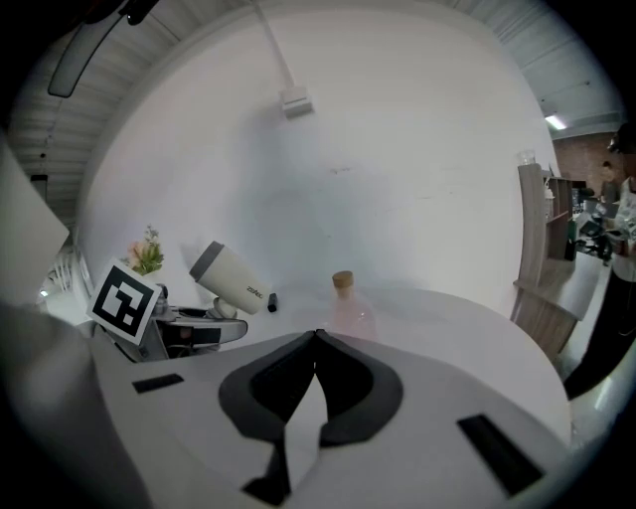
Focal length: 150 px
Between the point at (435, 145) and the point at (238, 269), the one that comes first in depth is the point at (238, 269).
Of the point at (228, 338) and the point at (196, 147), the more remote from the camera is the point at (196, 147).
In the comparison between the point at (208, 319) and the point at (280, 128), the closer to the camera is the point at (208, 319).
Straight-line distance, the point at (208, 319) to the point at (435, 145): seventy-two centimetres.
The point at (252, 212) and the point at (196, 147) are thirty-seven centimetres apart.
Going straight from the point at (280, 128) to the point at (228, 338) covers fifty-five centimetres.
